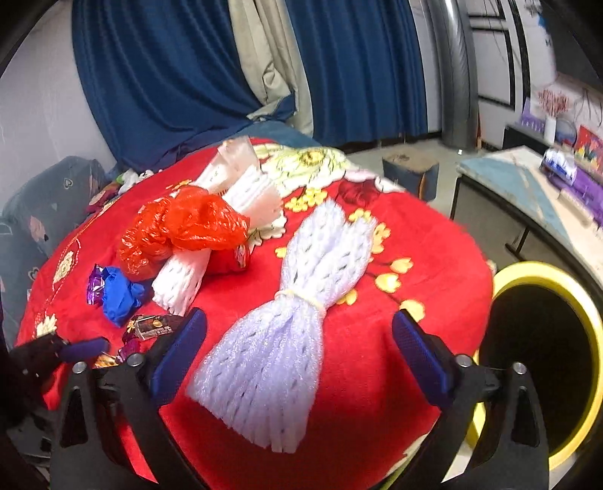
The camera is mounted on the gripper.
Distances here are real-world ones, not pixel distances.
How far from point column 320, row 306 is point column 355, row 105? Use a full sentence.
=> Point column 355, row 105 and point column 320, row 306 sit about 188.9 cm from each other.
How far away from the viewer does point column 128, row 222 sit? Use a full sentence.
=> Point column 128, row 222 appears at a camera distance of 34.5 cm.
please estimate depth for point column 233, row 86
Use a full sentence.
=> Relative to the camera, point column 233, row 86 sits at a depth of 124.1 cm.
